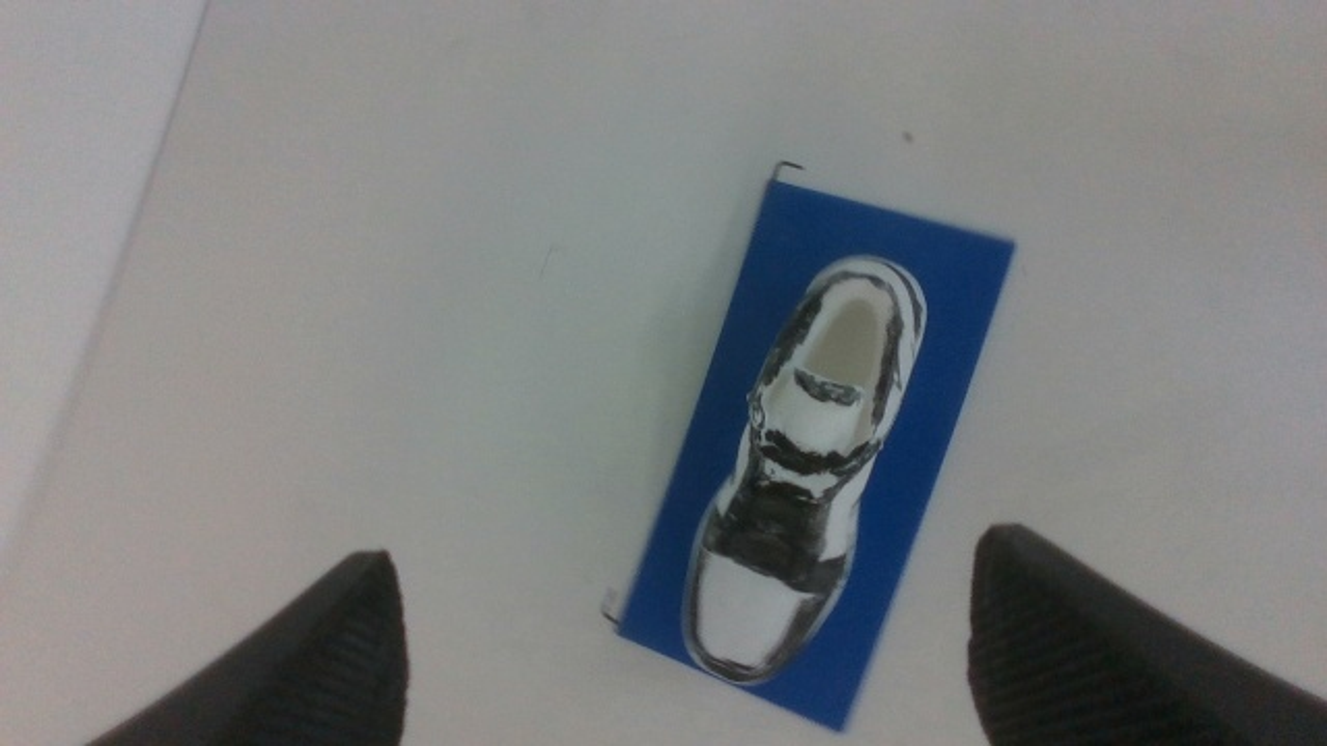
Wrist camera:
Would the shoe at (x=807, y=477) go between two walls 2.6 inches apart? Yep.
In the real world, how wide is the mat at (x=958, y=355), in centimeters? 9.7 centimeters wide.
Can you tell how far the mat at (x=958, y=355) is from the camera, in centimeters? Its depth is about 35.7 centimeters.
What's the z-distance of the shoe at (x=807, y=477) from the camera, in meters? Looks like 0.315 meters.
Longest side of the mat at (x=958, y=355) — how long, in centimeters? About 19.3 centimeters, I think.
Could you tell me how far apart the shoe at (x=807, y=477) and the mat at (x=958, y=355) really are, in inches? 3.4 inches
